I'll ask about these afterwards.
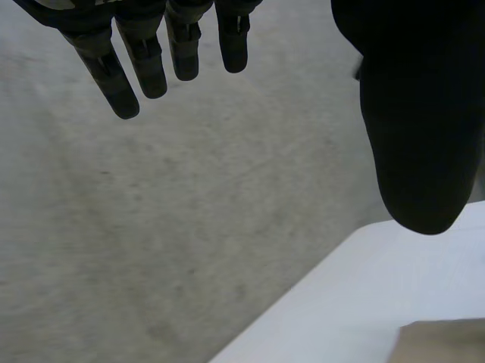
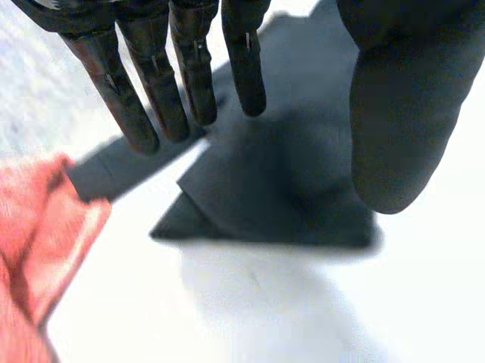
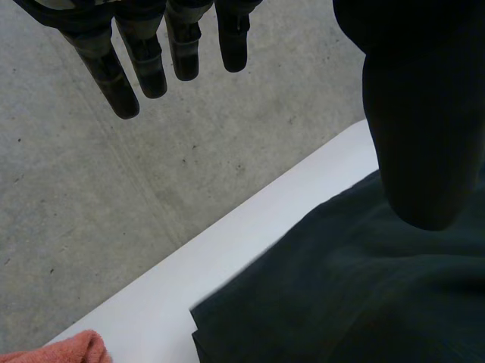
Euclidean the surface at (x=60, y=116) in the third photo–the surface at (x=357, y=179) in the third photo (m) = 0.528
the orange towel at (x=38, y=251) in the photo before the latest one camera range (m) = 0.220
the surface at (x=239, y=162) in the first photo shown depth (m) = 0.745
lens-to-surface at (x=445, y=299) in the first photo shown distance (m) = 0.402
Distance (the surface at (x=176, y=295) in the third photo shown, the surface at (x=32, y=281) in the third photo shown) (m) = 0.268
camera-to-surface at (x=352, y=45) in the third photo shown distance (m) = 0.926
